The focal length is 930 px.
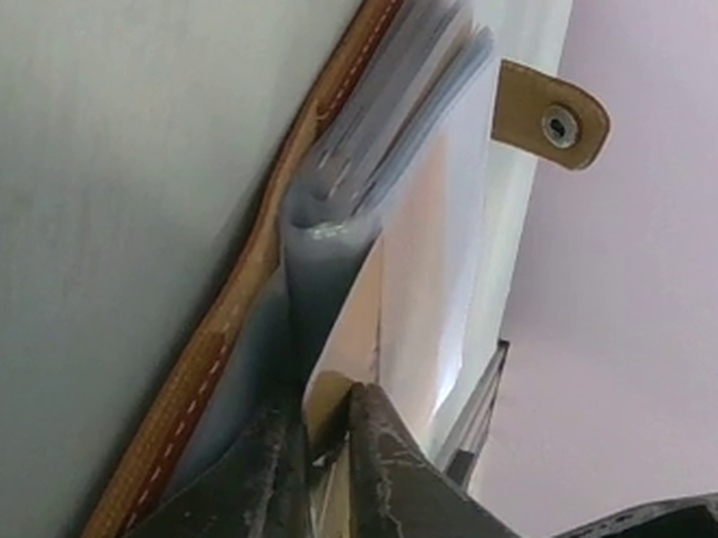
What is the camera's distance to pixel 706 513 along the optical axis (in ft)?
0.561

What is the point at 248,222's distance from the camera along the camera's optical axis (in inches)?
5.06

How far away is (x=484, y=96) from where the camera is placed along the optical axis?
0.164 m

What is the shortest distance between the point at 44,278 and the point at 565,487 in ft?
2.349

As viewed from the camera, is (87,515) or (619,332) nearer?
(87,515)

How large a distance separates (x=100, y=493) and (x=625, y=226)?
0.647 metres

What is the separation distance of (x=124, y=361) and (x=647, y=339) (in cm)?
66.1

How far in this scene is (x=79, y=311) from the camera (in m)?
0.089

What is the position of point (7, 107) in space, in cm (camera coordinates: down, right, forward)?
(-1.2, -2.7, 7.1)

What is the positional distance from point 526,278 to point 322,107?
1.994ft

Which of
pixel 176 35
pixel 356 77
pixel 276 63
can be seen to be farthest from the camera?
pixel 356 77

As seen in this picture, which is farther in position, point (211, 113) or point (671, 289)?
point (671, 289)

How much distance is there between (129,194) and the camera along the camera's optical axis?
0.093 metres

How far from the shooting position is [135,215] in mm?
96

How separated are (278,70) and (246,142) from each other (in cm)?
1.3

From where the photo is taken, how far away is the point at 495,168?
1.347ft

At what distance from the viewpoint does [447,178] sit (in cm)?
15.9

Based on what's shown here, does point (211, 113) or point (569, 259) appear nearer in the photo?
point (211, 113)

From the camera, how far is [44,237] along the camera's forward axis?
0.263 ft

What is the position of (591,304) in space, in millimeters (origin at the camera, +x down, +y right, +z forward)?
(28, 177, 720)

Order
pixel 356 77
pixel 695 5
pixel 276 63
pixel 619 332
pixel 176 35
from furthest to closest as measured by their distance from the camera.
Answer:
pixel 619 332, pixel 695 5, pixel 356 77, pixel 276 63, pixel 176 35

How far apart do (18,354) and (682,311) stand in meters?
0.680

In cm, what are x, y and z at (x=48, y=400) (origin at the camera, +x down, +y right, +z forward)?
(1.2, -2.9, 8.7)
